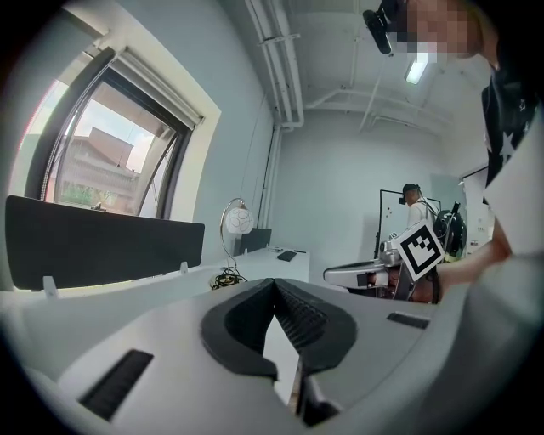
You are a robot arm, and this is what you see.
Between the lamp @ 237,222 and the surface at 231,172, which is at greater depth? the surface at 231,172
Please give distance of the surface at 231,172 from the lamp @ 237,222. 0.60 m
What's the camera's distance to the surface at 277,100? 1.43 m
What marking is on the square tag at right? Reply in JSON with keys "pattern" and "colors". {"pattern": "blocky fiducial marker", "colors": ["black", "white"]}
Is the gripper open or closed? The gripper's jaws look closed or nearly closed at the tips.
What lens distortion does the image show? Wide fisheye distortion with dark corners
